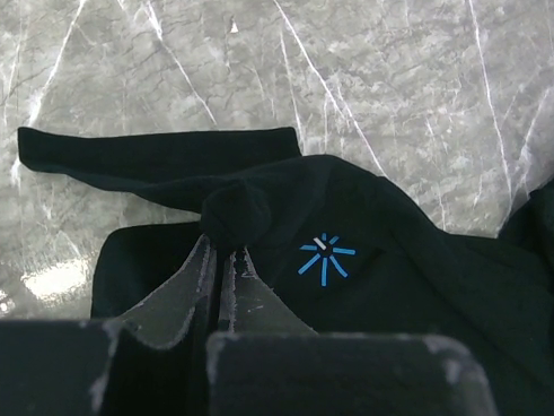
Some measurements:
Operator: Depth estimate for the spot at (58,8), please.
A: 291 millimetres B: 153 millimetres
Robot: A
Operator: Let me know the depth of the spot at (462,175).
A: 269 millimetres B: 582 millimetres C: 396 millimetres D: 183 millimetres
Robot: C
Operator: How far is the spot at (548,379) away from the spot at (342,182)?
A: 51 millimetres B: 84 millimetres C: 231 millimetres D: 139 millimetres
Robot: C
Operator: Let me check the distance from the spot at (76,71) to the spot at (152,40).
A: 33 millimetres B: 60 millimetres C: 107 millimetres
Robot: B
Operator: What's the depth to the spot at (342,182)?
A: 329 millimetres B: 624 millimetres
Robot: A
Operator: At what distance from the camera does the spot at (152,40) appear?
A: 151 millimetres B: 312 millimetres C: 73 millimetres D: 645 millimetres
Robot: B
Operator: Camera-wise, the spot at (76,71) or the spot at (548,379), which is closer?
A: the spot at (548,379) B: the spot at (76,71)
Robot: B
